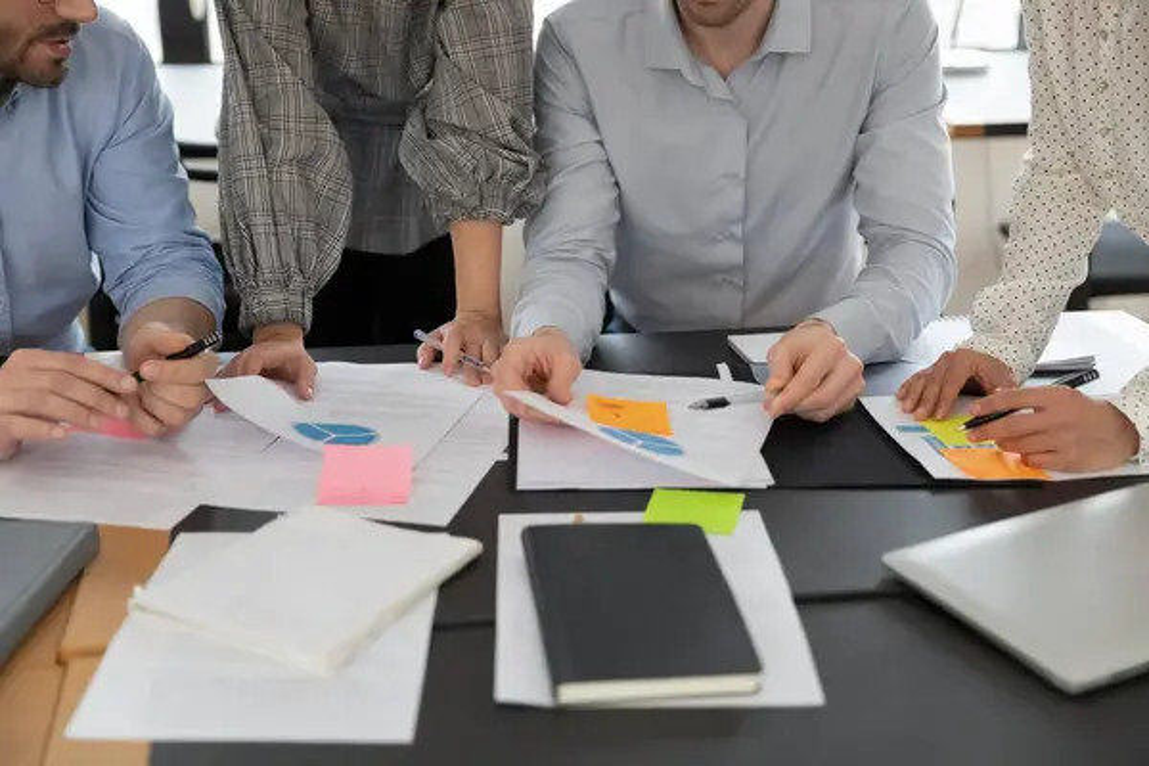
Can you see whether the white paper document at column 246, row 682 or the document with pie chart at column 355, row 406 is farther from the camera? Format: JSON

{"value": "document with pie chart"}

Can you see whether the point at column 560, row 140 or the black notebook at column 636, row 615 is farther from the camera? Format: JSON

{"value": "point at column 560, row 140"}

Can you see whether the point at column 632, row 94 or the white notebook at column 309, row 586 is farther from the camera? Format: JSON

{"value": "point at column 632, row 94"}

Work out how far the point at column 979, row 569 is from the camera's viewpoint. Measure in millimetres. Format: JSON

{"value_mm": 1311}

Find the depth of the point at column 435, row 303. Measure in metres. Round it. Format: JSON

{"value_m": 2.22}

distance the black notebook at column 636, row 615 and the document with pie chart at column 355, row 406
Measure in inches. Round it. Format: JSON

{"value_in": 20}

